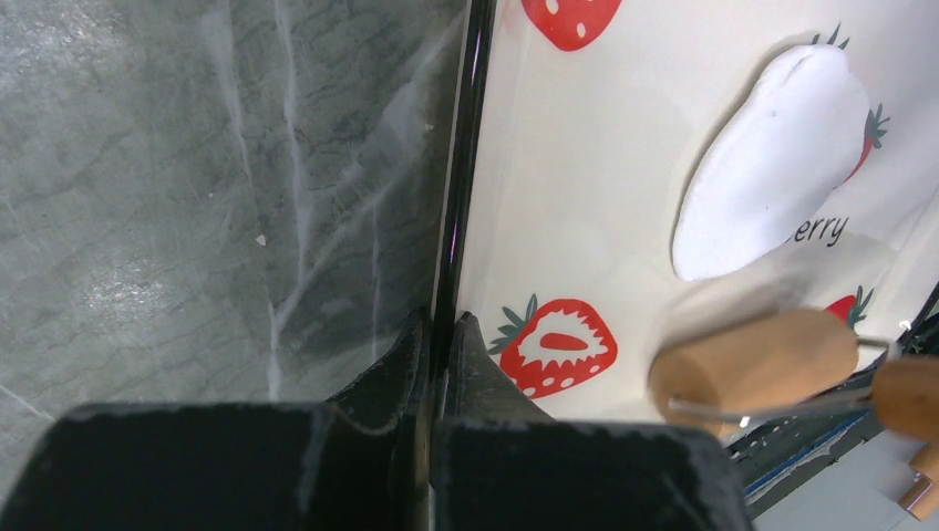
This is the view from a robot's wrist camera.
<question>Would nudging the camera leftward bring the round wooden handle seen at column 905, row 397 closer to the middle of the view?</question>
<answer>no</answer>
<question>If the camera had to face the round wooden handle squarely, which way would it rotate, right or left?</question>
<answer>right</answer>
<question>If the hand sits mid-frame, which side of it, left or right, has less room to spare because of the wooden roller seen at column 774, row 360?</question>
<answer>right</answer>
